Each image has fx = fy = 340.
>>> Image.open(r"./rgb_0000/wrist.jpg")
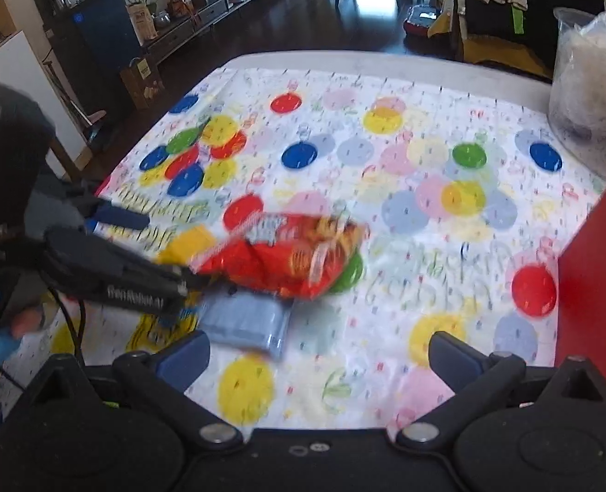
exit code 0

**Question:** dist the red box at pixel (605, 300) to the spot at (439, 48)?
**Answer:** 233.1 cm.

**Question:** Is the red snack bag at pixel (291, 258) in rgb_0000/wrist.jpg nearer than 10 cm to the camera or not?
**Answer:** No.

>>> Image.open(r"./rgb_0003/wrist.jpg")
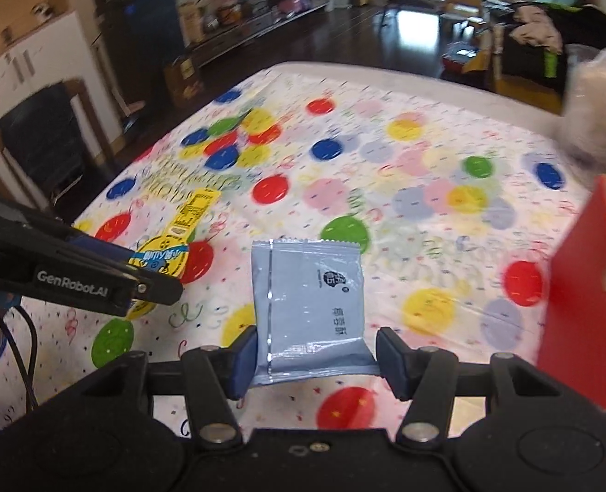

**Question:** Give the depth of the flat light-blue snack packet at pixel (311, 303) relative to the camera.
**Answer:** 14.8 cm.

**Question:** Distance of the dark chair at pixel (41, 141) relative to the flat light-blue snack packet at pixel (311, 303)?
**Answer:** 113.4 cm.

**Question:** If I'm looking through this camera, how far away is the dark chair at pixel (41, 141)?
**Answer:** 82.2 cm.

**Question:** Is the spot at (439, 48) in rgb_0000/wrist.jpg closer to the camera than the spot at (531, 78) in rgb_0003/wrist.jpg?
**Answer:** No.

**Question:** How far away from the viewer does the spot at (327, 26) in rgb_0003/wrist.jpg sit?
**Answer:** 316.8 cm.

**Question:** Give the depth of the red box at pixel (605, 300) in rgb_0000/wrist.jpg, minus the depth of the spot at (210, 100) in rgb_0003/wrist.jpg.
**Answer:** -196.5 cm.

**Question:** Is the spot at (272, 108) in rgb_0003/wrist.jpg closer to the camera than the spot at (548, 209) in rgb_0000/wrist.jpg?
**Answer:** No.

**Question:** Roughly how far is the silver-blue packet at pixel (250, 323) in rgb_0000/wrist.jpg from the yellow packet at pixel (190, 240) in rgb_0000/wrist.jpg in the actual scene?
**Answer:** 9.0 cm.

